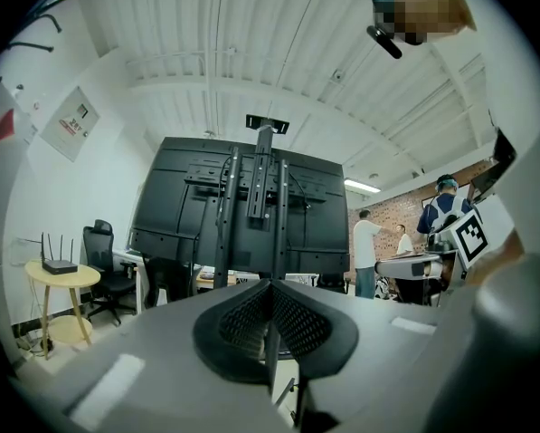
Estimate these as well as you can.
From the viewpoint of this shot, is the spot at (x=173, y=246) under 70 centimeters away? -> yes
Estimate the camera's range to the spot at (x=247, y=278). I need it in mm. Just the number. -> 2139
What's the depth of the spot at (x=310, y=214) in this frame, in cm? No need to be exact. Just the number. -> 69
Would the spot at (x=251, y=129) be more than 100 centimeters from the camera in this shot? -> yes
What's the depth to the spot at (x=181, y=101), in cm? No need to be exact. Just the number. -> 139
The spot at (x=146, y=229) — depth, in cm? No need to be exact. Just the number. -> 51
